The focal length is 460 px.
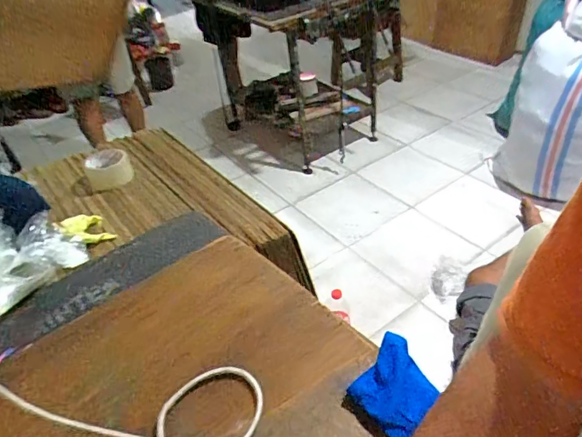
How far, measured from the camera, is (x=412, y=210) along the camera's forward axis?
211.2cm

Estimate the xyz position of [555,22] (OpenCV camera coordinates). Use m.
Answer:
(1.086, -0.805, 1.837)

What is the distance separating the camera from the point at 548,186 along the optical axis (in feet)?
6.324

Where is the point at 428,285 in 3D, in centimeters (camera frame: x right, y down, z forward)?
(52.1, 25.5, 172.5)

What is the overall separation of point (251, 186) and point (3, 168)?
1.150 metres

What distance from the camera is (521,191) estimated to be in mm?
1959

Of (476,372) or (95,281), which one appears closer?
(476,372)

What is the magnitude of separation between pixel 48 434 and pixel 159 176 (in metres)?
0.577

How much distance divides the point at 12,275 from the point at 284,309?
1.429 feet

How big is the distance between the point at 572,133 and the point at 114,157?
1.674 metres

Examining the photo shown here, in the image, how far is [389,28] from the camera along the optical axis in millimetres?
2614

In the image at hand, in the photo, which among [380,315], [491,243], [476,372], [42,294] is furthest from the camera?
[491,243]

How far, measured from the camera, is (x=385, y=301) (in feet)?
5.524

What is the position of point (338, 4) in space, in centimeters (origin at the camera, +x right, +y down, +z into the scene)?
(19.6, -88.1, 189.3)

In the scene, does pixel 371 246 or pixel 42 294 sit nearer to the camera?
pixel 42 294

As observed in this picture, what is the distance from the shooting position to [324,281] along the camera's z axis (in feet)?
5.796

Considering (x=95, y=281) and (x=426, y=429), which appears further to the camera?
(x=95, y=281)

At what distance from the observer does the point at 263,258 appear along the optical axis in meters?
0.786

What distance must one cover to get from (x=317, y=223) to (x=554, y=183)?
102.1cm

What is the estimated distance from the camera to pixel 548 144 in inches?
72.89

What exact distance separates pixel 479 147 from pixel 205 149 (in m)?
1.548

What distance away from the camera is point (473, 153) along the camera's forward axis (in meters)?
2.498

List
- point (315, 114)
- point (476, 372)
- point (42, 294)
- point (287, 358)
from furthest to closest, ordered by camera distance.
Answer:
point (315, 114) > point (42, 294) > point (287, 358) > point (476, 372)
